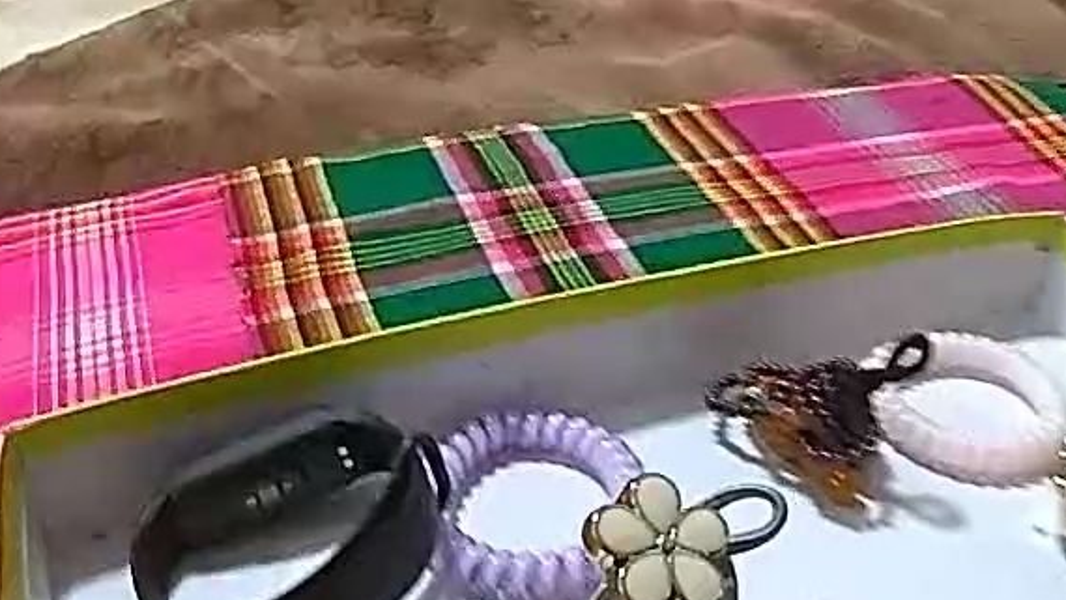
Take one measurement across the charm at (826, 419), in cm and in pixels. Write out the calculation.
Physical size ≈ 3.3 cm
Endpoints: (816, 363), (844, 508)
Apparent size = √((844 − 816)² + (508 − 363)²) = 148 px
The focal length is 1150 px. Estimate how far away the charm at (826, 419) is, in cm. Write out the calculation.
Distance from the camera = focal length × physical size ÷ apparent size = 1150 × 3.3 ÷ 148 = 25.6 cm
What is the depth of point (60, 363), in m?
0.269
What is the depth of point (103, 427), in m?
0.215
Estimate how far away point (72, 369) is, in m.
0.268
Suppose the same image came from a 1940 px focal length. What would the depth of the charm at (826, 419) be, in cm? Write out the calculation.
Distance from the camera = focal length × physical size ÷ apparent size = 1940 × 3.3 ÷ 148 = 43.3 cm
